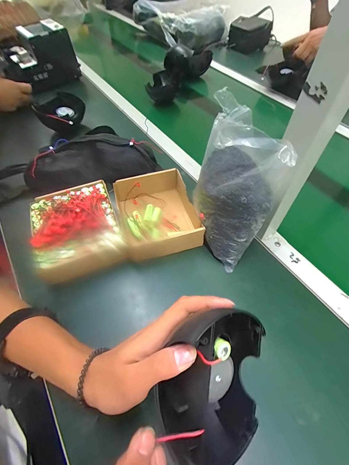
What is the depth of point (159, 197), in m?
0.42
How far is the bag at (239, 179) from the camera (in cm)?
36.4
